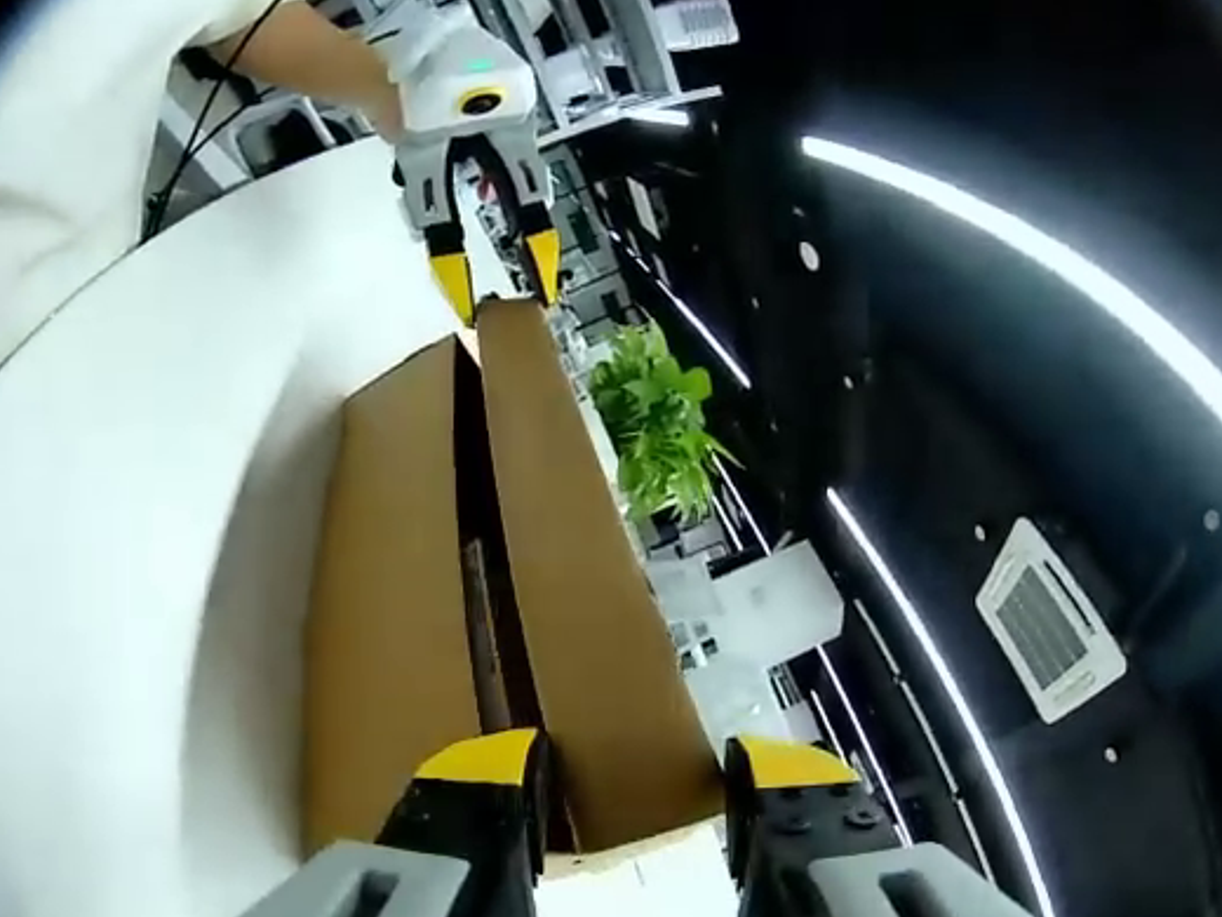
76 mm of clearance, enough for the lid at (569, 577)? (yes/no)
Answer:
Yes.
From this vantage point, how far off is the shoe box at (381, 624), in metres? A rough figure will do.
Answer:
0.17
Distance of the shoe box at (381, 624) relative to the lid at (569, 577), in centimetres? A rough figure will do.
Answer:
8
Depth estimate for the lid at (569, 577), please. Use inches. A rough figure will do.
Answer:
6
